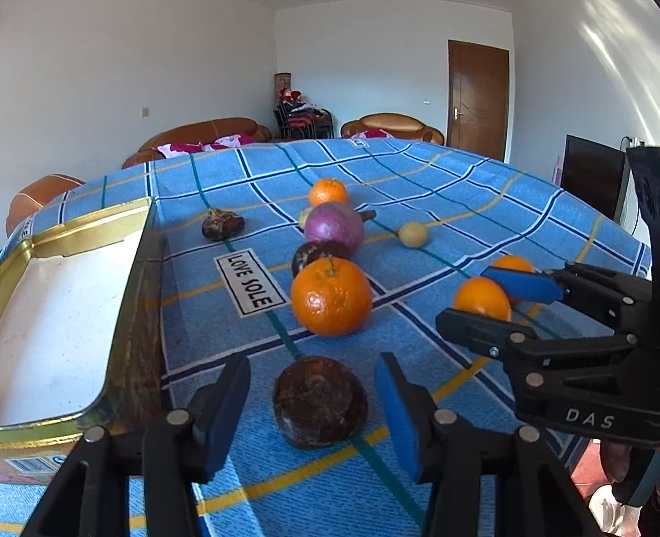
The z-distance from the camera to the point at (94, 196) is 34.4 cm.
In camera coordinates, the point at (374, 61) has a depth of 346.1 cm.
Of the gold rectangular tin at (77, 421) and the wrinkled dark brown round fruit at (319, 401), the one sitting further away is the wrinkled dark brown round fruit.
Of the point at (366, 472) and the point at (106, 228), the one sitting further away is the point at (106, 228).
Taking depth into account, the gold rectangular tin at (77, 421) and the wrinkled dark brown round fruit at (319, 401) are 9.3 cm apart.
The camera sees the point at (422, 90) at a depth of 349.2 cm.
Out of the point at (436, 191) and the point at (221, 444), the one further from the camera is the point at (436, 191).
